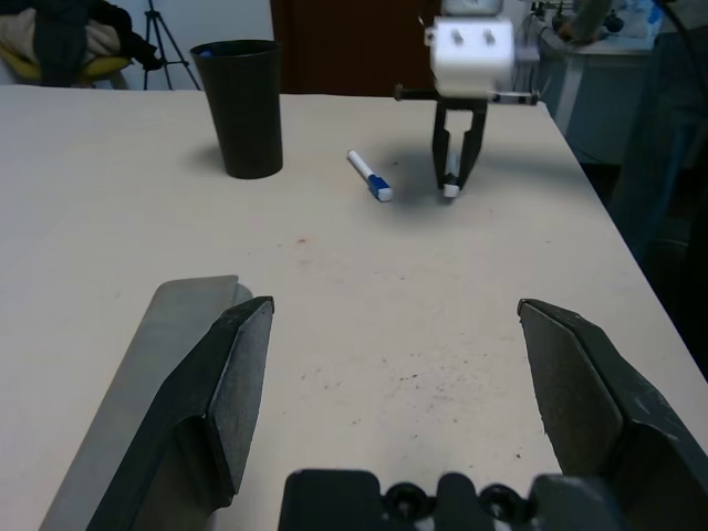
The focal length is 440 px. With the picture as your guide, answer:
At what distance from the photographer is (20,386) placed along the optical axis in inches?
9.06

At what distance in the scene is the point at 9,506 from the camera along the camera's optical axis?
7.04 inches

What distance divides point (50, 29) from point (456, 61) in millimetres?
1530

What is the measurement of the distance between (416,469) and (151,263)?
23.7cm

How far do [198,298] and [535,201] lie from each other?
0.292 m

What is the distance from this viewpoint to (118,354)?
9.68 inches

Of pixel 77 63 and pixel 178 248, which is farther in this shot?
pixel 77 63

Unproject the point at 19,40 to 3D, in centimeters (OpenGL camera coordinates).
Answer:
(-101.9, 69.3, -131.7)

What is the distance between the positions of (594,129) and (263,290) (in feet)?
5.693

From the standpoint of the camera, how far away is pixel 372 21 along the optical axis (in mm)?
1844

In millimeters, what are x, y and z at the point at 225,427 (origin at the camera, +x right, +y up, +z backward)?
(-24, -29, -80)

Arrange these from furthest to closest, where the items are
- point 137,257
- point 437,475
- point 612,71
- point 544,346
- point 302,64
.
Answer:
point 302,64 > point 612,71 > point 137,257 > point 437,475 > point 544,346

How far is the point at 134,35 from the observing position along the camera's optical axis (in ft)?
4.912

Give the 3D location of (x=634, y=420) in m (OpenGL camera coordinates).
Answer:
(0.046, -0.025, -0.071)

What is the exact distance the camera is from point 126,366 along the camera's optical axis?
20.3 centimetres

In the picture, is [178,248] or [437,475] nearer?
[437,475]

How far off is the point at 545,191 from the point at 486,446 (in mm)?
276

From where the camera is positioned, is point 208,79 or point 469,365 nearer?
point 469,365

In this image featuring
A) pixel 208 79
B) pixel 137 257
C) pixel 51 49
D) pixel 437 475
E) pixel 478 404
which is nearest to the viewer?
pixel 437 475

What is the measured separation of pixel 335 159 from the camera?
0.468m

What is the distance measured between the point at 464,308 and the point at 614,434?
7.83 inches

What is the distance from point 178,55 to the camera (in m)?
2.156

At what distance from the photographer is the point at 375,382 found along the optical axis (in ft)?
0.746
